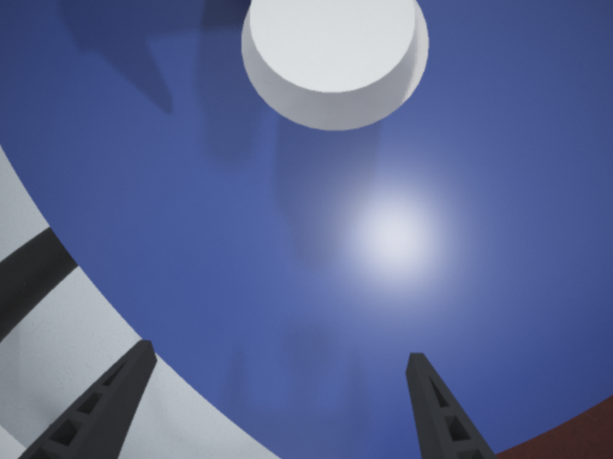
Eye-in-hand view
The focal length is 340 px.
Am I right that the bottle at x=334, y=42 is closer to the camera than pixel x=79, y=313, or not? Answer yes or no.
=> yes
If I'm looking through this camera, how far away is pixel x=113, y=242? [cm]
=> 22.3 cm
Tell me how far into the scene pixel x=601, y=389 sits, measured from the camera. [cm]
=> 25.3 cm
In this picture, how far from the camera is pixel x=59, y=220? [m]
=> 0.220 m
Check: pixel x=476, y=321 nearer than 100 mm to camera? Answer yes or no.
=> no
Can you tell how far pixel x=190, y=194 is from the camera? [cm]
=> 20.3 cm
